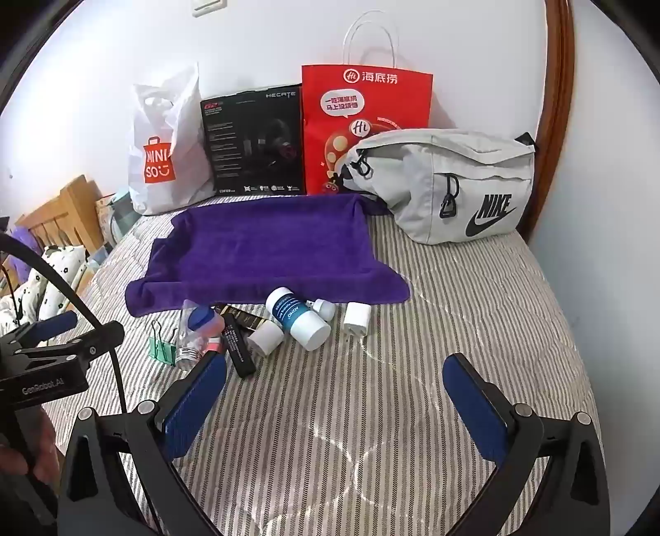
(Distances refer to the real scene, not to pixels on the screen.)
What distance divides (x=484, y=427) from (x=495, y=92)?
25.58 inches

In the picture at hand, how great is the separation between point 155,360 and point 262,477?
0.20 meters

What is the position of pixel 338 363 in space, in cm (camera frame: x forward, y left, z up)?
(26.0, -0.3, -8.8)

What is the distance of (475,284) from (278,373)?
0.978 ft

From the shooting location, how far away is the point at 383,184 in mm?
367

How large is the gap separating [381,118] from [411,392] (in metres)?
0.42

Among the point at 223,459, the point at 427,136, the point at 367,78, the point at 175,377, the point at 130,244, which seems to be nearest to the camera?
the point at 223,459

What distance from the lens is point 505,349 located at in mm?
260

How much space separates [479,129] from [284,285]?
0.56m

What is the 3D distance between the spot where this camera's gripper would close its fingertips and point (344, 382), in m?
0.13

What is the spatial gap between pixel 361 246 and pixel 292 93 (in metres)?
0.31

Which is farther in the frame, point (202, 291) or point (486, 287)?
point (486, 287)

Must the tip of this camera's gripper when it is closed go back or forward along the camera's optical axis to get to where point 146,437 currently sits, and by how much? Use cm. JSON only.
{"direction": "back", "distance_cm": 8.1}

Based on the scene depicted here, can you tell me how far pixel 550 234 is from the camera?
47.6 cm

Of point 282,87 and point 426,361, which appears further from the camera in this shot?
point 282,87

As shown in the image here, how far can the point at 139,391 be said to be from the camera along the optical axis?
0.22m

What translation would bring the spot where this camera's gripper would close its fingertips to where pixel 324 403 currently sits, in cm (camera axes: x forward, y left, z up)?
(9.9, 1.1, -8.4)

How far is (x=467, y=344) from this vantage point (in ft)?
0.89

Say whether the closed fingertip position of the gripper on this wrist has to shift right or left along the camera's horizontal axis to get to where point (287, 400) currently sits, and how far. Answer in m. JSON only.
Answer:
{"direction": "left", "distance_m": 0.048}

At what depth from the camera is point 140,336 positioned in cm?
27.2

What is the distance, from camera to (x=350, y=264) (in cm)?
35.7

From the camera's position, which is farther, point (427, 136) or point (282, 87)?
point (282, 87)

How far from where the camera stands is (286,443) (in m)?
0.20

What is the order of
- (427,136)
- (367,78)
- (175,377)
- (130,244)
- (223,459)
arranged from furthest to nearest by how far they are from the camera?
(130,244) → (367,78) → (427,136) → (175,377) → (223,459)

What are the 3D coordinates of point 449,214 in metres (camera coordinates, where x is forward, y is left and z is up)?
(0.343, -0.170, 0.099)

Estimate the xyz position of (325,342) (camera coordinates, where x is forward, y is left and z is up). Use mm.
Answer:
(279, 11, -70)

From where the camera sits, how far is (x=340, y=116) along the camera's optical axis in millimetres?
376
